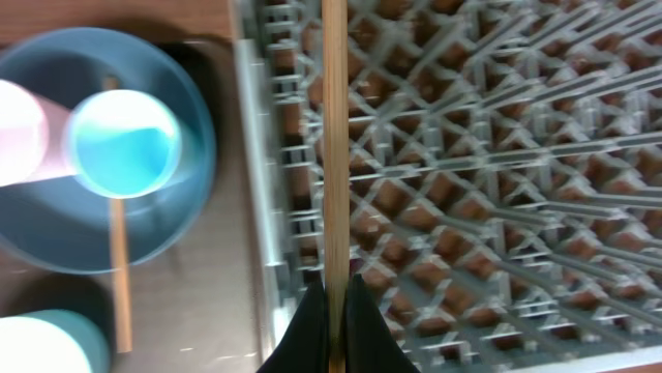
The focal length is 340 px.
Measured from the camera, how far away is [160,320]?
0.327 metres

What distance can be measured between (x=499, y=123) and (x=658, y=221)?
0.193 metres

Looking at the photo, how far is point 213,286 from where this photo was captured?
1.080ft

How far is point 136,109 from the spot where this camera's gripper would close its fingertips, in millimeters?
222

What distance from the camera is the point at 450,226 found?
1.083 ft

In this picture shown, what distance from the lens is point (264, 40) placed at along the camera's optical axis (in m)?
0.295

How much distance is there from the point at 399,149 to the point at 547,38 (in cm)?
18.1

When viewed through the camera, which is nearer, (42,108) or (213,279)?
(42,108)

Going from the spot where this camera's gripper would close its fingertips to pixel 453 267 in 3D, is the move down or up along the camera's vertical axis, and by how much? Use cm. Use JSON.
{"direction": "down", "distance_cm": 4.7}

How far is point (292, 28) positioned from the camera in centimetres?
31.4

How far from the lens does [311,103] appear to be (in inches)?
12.65

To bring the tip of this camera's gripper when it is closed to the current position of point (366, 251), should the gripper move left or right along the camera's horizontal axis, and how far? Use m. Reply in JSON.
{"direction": "right", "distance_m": 0.039}

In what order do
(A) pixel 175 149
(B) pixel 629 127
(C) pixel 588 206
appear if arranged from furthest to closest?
(B) pixel 629 127 → (C) pixel 588 206 → (A) pixel 175 149

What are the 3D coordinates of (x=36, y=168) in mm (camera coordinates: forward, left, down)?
(235, 206, -12)

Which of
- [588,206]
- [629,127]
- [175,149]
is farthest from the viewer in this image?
[629,127]

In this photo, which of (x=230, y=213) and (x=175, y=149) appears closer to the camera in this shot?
(x=175, y=149)

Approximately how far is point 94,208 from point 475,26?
408 millimetres

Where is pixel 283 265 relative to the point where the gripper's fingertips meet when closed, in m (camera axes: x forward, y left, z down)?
(0.158, 0.033, 0.026)

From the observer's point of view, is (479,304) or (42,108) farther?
(479,304)

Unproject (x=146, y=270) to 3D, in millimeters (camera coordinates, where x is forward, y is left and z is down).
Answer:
(326, 177, 84)

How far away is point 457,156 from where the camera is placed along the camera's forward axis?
1.080 ft

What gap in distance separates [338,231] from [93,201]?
1.063 ft

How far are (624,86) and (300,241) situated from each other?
1.146ft

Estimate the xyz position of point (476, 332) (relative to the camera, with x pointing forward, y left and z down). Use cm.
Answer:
(33.6, -14.9, 14.8)

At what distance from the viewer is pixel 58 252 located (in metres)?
0.288

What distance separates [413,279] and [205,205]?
0.717 ft

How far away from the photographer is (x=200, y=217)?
32.8 cm
